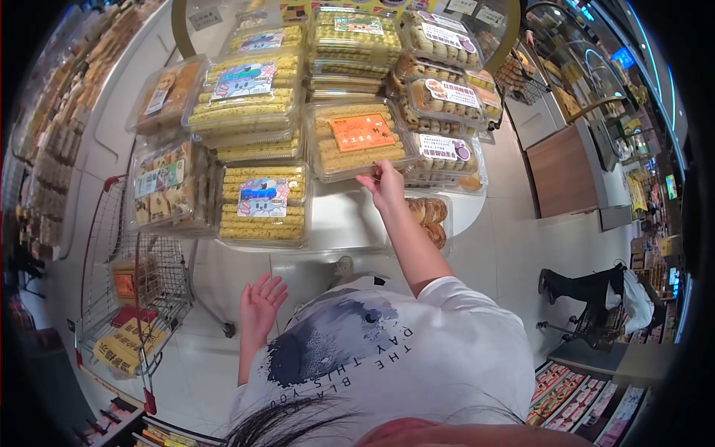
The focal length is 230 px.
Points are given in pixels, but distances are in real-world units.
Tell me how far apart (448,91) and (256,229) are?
1.853 feet

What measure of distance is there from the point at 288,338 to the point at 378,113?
1.651 feet

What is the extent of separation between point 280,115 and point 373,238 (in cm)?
47.7

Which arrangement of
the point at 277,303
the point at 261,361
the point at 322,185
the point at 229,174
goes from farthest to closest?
the point at 322,185
the point at 229,174
the point at 277,303
the point at 261,361

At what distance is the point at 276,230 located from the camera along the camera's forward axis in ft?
1.667

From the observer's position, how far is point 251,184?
0.506m

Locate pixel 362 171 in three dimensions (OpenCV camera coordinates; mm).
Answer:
(26, -105, 483)

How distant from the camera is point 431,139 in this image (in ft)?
1.704

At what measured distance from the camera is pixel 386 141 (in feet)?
1.554

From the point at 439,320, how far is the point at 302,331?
0.596 feet

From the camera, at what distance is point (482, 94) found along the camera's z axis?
59.5 centimetres

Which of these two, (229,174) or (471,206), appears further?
(471,206)

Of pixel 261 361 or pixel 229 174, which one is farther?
pixel 229 174

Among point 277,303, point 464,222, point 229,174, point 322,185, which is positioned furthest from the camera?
point 464,222

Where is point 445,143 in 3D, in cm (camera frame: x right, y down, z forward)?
(24.2, -19.6, 52.2)

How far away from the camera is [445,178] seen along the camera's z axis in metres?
0.636

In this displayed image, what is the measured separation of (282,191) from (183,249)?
26.25 inches

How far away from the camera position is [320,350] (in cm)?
24.7

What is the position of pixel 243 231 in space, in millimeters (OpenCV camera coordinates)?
(-251, 25, 495)

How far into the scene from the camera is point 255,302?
422 mm

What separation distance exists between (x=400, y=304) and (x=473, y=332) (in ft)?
0.330

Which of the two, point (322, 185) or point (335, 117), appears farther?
point (322, 185)

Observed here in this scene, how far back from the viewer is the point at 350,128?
0.466 m
